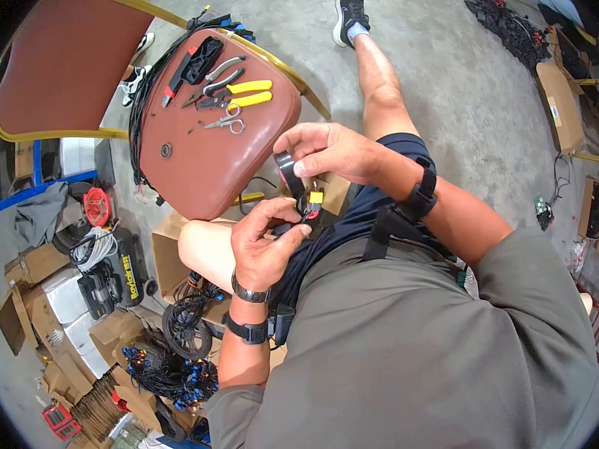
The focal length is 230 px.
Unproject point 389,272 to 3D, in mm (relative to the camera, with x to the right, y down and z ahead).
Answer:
(113, 60, 269)

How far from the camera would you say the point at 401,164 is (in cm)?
26.1

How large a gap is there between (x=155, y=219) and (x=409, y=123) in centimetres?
126.4

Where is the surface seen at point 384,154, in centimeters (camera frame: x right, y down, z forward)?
(10.6, -8.8, 26.5)

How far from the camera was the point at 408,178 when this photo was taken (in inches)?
10.30

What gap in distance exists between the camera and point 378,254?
32.7cm

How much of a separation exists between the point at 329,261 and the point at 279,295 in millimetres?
145

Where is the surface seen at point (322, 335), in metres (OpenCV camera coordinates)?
(0.026, 0.129, 0.245)

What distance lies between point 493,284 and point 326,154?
9.88 inches

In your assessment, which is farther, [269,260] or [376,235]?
[376,235]

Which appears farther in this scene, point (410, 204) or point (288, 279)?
point (288, 279)

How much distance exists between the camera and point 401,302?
0.673 ft

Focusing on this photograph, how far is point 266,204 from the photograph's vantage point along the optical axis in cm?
26.2

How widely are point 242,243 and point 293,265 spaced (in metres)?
0.224

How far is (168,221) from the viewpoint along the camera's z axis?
0.778m

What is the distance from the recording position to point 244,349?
30.6cm

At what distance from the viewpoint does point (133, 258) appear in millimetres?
1126

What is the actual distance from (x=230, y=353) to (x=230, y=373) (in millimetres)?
39

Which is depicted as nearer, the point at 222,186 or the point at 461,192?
the point at 461,192

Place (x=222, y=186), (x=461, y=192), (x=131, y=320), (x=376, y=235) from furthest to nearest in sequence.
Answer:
(x=131, y=320)
(x=222, y=186)
(x=376, y=235)
(x=461, y=192)

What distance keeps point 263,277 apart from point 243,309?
0.066 meters

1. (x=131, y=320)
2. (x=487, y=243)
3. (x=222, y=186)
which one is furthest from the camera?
(x=131, y=320)

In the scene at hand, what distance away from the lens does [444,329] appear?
0.481ft
